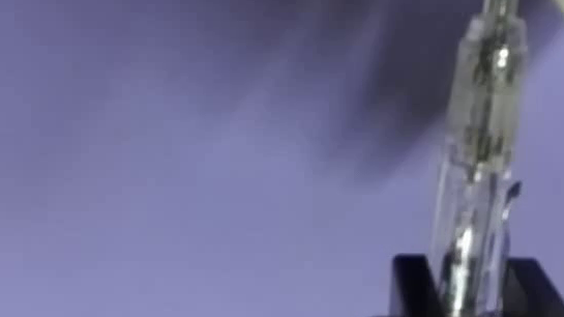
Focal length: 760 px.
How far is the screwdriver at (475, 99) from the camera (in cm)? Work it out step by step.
Real size ≈ 1.4 cm
Endpoints: (450, 96), (520, 105)
Size in pixels = √((520 − 450)² + (105 − 96)²) = 71 px
Distance from the camera = focal length × real size ÷ size in pixels = 760 × 1.4 ÷ 71 = 15.0 cm
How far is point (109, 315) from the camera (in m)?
0.245
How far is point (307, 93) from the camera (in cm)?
21.4
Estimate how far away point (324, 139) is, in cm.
22.1
